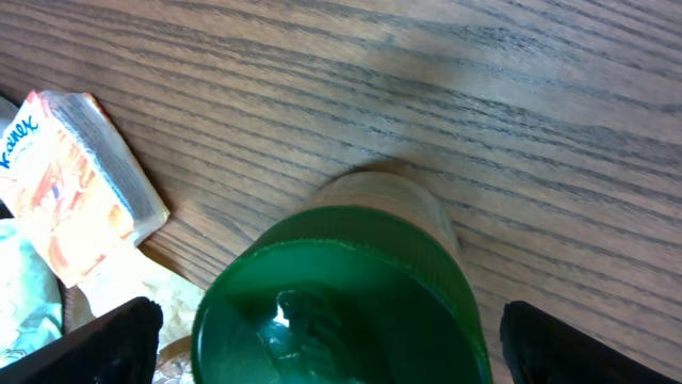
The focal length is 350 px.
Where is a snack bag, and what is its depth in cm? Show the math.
Location: (79, 195)
Endpoints: (21, 108), (116, 251)
Apparent size = √((116 - 21)² + (251 - 108)²) = 172 px
Actual size ≈ 7.5 cm
Depth = focal length × actual size / apparent size = 350 × 7.5 / 172 = 15.3 cm
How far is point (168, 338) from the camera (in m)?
0.168
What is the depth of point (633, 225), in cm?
12.8
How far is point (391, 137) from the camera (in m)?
0.142
